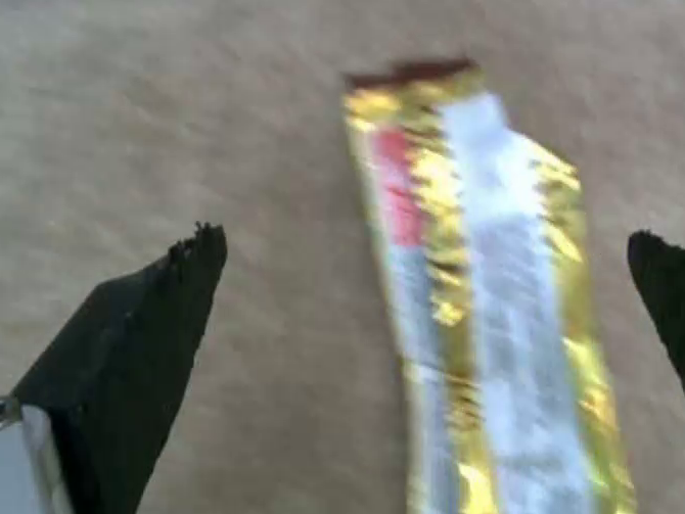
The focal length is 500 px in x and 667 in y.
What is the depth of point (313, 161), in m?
0.23
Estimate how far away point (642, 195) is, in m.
0.27
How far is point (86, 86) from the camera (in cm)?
21.9
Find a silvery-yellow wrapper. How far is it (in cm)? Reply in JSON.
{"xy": [547, 494], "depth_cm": 17.3}
